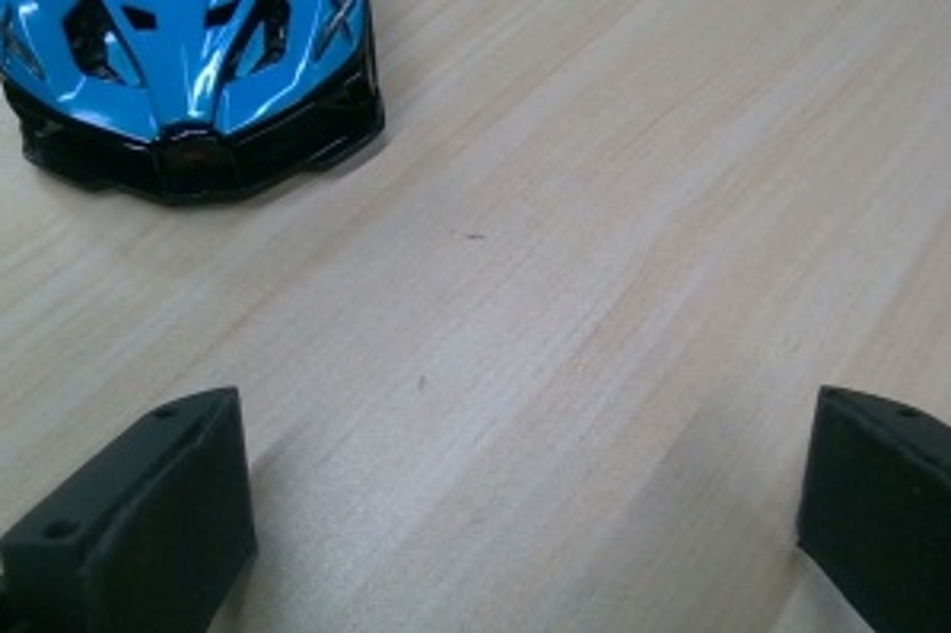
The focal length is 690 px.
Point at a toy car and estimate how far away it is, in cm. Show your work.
Pixel: (182, 100)
Edges: (11, 101), (380, 101)
Apparent span = 380 - 11 = 369 px
True span: about 6.4 cm
Depth = focal length * true span / apparent span = 690 * 6.4 / 369 = 12.0 cm
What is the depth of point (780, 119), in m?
0.149
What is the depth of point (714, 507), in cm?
10.8
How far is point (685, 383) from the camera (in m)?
0.118
